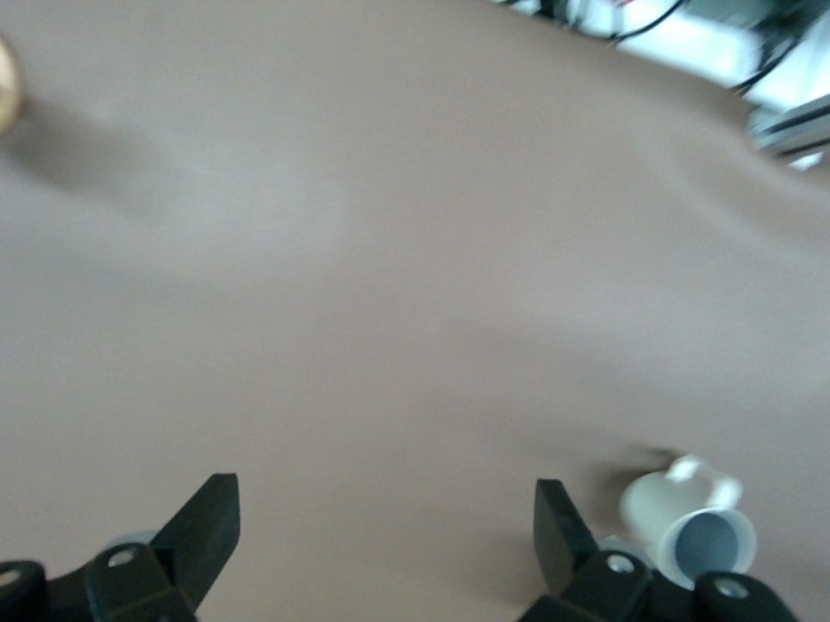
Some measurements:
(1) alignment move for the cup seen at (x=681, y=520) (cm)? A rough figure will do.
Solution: right 26 cm, down 16 cm
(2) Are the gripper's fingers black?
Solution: Yes, they are black.
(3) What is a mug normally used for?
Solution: Drinking hot beverages
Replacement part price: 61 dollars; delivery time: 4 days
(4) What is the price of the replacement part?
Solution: 61 dollars
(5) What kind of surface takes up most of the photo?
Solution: It is a plain, smooth beige-grey surface.
